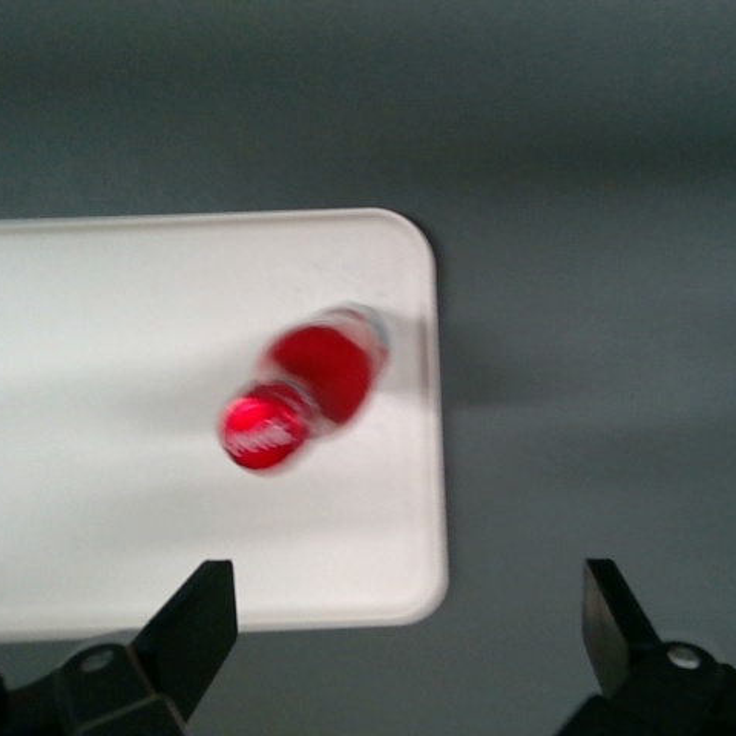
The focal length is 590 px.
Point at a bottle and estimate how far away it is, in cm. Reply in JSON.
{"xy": [315, 376], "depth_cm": 24.2}
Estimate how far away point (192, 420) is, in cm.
36.9
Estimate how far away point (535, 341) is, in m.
0.367
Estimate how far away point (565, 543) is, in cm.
39.1
